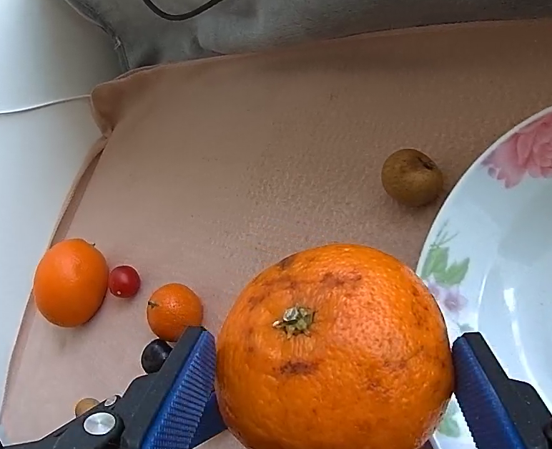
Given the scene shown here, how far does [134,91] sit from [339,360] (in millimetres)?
411

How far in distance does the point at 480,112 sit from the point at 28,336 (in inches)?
18.41

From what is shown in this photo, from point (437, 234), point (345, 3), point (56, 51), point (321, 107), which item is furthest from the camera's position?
point (56, 51)

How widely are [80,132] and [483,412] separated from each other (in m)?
0.482

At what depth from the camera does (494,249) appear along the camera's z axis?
161mm

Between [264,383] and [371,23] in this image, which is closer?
[264,383]

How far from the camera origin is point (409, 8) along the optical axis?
0.695ft

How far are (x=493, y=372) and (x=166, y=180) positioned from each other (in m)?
0.313

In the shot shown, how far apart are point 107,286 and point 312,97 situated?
0.226 metres

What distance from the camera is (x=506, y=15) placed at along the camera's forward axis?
19.0cm

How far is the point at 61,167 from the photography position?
449 millimetres

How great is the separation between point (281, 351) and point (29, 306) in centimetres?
43.5

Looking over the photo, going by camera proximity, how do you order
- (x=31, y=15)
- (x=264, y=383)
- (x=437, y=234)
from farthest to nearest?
1. (x=31, y=15)
2. (x=437, y=234)
3. (x=264, y=383)

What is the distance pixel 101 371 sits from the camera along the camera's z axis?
0.313 metres

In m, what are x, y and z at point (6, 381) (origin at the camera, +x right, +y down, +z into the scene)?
(-0.319, 0.178, 0.419)

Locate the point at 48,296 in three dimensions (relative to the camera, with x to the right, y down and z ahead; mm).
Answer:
(-189, 58, 325)

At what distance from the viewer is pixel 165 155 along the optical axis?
378 mm

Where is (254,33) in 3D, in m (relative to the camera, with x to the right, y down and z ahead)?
(-0.019, -0.140, 0.303)

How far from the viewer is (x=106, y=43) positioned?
0.452 m

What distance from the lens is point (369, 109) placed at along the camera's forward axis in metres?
0.253

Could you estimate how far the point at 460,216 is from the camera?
0.541 feet

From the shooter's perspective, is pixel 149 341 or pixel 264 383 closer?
pixel 264 383
